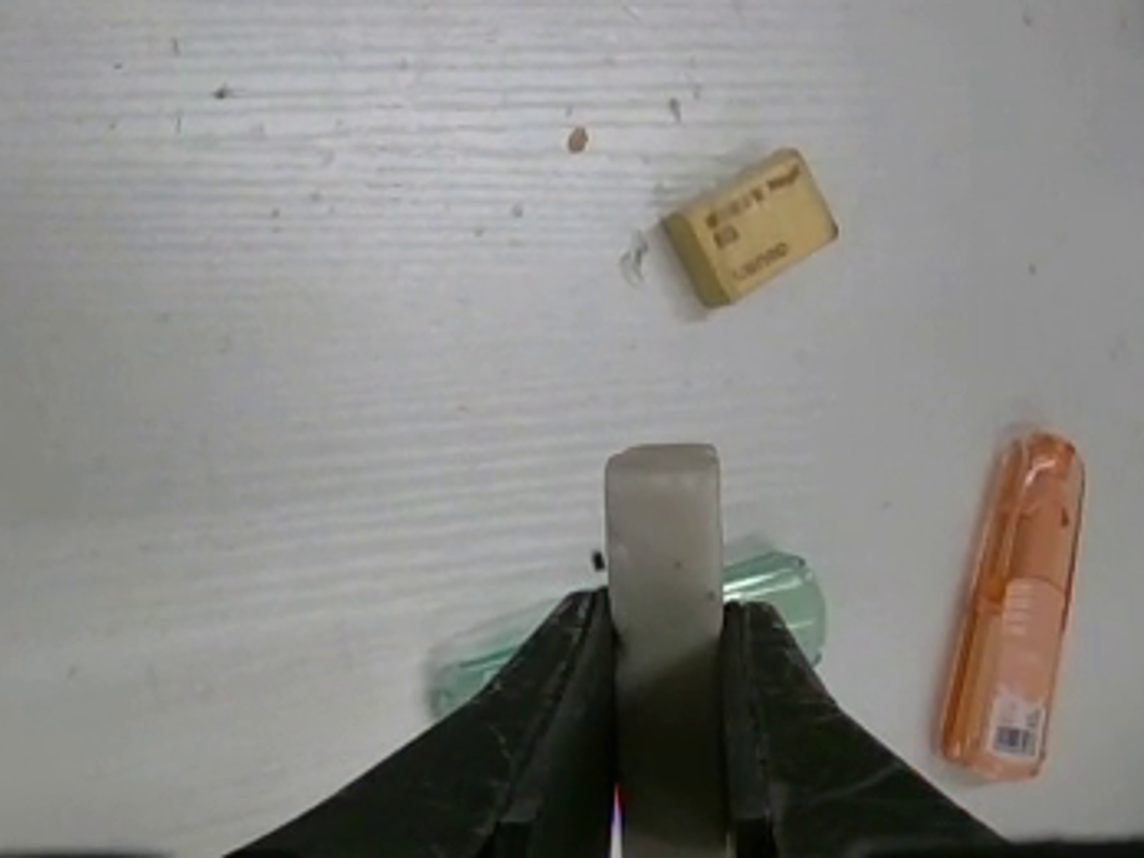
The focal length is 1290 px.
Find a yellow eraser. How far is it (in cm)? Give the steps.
Position in the image: (747, 235)
Edge pixels: (727, 185), (778, 274)
Size in pixels = sqrt((778 - 727)^2 + (274 - 185)^2) = 103 px
Real size ≈ 2.2 cm
Distance from the camera = focal length * real size / size in pixels = 1290 * 2.2 / 103 = 27.6 cm
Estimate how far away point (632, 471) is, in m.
0.131
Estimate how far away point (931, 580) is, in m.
0.314
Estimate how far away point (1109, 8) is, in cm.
33.8
